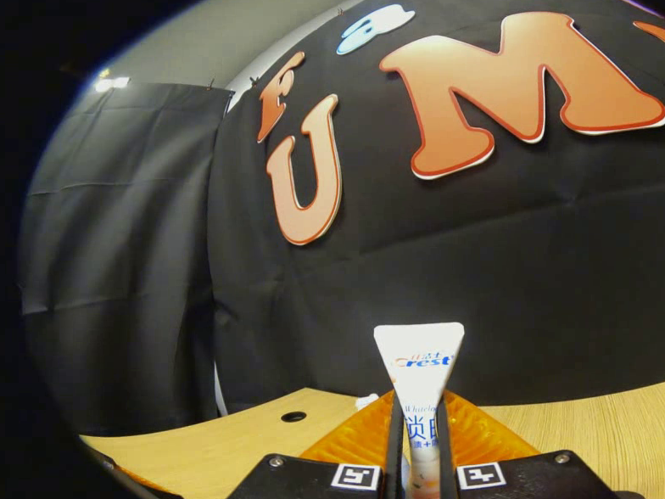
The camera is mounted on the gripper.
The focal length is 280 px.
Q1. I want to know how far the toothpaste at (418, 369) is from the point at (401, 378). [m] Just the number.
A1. 0.011

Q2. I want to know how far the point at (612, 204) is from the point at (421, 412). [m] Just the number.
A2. 0.287

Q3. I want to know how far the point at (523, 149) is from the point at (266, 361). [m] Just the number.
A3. 0.749

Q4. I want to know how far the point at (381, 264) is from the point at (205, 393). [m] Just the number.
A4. 0.787

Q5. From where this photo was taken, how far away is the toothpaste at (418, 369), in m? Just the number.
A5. 0.130

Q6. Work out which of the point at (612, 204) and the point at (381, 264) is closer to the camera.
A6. point at (612, 204)

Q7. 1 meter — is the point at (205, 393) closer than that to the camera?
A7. yes

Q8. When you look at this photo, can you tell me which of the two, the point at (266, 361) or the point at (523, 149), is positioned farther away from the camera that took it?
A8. point at (266, 361)

